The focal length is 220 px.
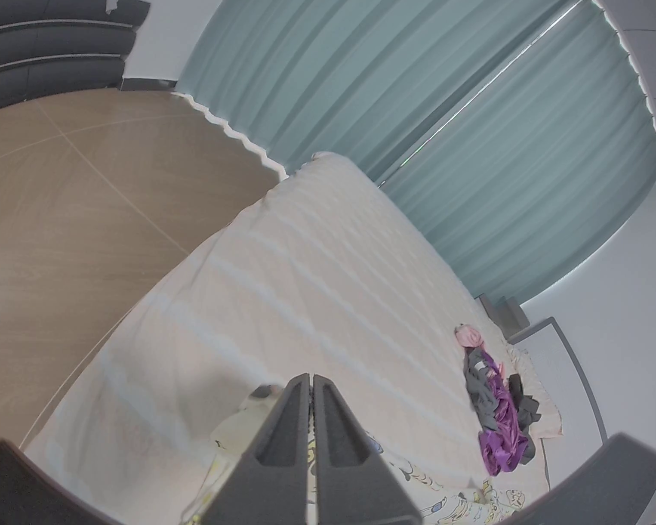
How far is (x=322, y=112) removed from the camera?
123.4 centimetres

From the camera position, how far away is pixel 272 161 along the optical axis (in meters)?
1.459

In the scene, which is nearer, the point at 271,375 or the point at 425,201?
the point at 271,375

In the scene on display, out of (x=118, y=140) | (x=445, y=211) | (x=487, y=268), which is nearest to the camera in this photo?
(x=118, y=140)

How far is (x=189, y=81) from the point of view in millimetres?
1152

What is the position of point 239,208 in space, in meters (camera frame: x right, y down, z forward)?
(-0.409, -0.250, 0.973)

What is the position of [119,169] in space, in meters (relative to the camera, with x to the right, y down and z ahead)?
(-0.777, -0.357, 0.595)

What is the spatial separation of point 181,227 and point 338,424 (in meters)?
0.825

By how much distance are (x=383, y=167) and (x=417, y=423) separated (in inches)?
54.58

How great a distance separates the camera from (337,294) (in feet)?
1.049

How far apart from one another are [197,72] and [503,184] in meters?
2.218

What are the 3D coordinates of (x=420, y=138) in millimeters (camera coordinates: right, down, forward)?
(564, -735, 1189)

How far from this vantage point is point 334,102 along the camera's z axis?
119.1 cm

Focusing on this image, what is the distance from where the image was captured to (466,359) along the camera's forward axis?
54.7 cm

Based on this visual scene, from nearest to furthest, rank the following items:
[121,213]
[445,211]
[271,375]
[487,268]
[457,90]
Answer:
[271,375]
[121,213]
[457,90]
[445,211]
[487,268]

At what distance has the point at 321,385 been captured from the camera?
83 millimetres

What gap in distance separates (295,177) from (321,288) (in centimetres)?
40.8

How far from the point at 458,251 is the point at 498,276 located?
19.53 inches

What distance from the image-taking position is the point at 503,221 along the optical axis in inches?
53.47

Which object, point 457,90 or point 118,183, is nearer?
point 118,183

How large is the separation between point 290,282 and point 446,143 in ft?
4.585

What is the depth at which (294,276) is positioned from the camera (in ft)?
0.923

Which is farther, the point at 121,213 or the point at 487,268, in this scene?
the point at 487,268
